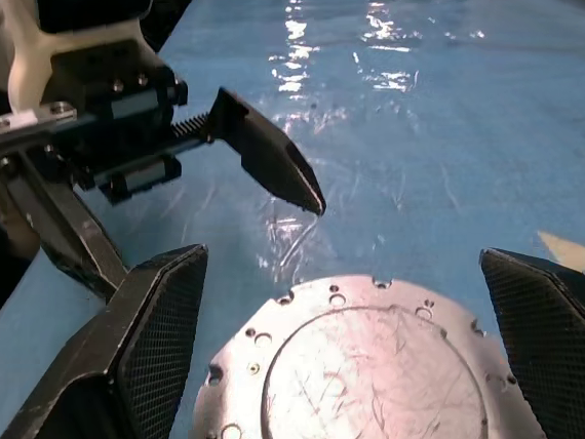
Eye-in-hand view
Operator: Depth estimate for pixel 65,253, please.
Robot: Around 12.1 centimeters.
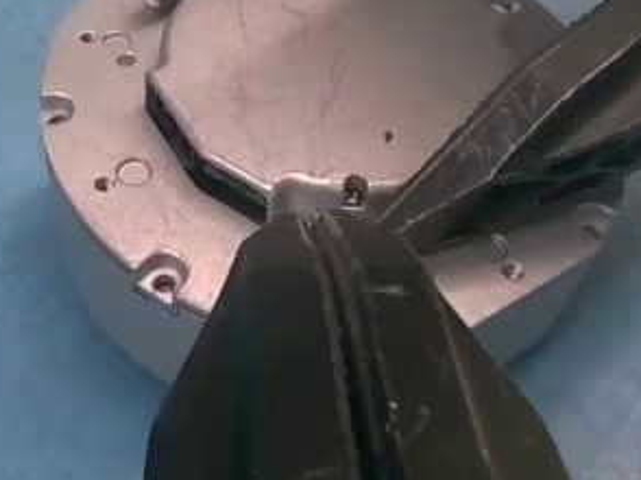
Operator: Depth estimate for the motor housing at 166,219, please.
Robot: Around 12.0 centimeters.
